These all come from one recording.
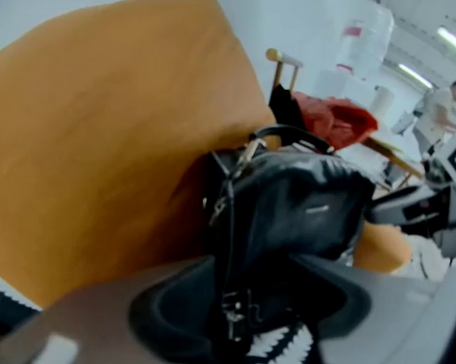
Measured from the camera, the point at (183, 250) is 0.172 m away.
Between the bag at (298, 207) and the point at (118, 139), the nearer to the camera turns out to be the point at (118, 139).
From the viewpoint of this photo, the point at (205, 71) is 0.160 m away.
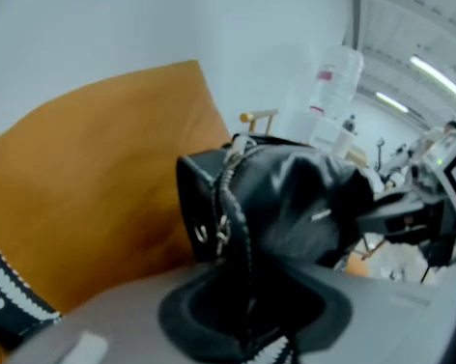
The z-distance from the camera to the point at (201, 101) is 0.297 m.
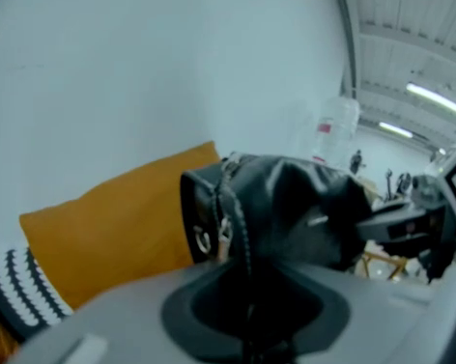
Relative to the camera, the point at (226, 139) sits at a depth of 0.502 m.
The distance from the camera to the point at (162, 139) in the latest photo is 0.352 m.
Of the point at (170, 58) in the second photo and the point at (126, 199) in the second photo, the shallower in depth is the point at (126, 199) in the second photo.
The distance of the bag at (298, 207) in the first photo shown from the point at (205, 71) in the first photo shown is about 0.197 m.
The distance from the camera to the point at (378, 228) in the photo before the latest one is 0.113 m.
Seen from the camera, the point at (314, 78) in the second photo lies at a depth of 0.719 m.
